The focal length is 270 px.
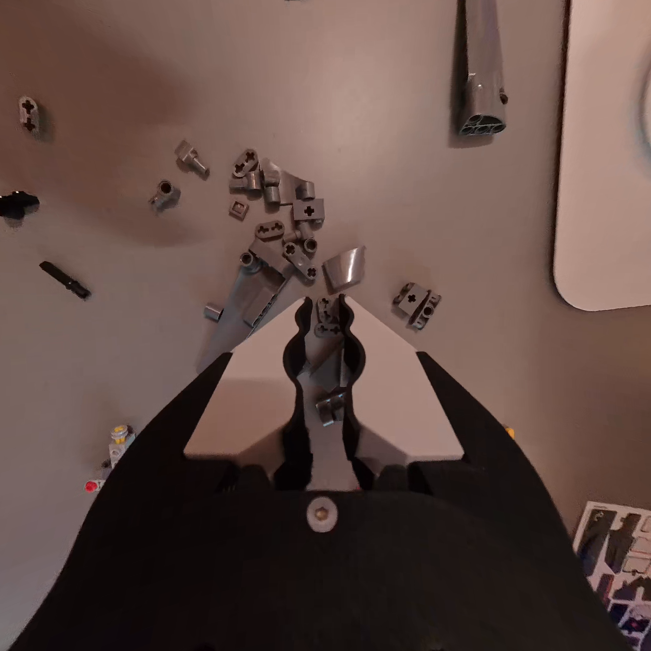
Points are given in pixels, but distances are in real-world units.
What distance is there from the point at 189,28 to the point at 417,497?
20.4 centimetres

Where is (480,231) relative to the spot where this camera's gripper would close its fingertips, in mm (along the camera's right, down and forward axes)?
(89, -40, 6)

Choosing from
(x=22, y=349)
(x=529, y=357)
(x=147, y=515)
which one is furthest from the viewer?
(x=529, y=357)

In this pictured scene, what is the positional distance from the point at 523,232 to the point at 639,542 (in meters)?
0.26

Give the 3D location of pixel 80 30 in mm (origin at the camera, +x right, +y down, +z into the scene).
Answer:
(-111, -134, 124)

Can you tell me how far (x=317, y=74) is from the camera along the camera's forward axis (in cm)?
13.6

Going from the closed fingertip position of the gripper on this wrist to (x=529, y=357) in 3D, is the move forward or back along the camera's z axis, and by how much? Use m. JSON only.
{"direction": "forward", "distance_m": 0.023}

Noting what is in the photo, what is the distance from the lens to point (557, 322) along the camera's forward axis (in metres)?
0.17

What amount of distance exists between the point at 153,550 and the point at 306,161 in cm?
15.8

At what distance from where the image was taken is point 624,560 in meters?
0.21

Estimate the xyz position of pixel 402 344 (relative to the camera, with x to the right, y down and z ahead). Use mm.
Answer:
(28, 7, 98)

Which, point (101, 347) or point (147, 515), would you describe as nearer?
point (147, 515)

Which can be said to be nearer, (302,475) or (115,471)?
(115,471)

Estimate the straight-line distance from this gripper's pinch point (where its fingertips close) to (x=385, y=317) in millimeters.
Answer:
38

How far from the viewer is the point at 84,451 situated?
0.522 ft

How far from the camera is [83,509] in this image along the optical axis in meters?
0.17

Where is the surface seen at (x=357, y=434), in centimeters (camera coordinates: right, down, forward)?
(0.8, 2.9, 7.1)

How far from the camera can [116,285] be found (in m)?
0.14

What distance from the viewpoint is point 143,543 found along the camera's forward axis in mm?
46

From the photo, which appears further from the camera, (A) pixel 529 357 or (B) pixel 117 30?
(A) pixel 529 357

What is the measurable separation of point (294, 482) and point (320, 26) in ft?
0.82

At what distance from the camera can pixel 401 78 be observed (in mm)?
140

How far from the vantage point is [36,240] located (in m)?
0.14

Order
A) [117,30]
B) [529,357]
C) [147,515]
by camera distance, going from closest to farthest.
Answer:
[147,515] < [117,30] < [529,357]

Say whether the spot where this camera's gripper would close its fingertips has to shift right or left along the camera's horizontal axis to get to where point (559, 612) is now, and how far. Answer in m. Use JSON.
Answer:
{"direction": "right", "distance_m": 0.033}

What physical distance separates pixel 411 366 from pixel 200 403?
64 mm

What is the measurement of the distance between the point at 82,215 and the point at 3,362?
0.09 metres
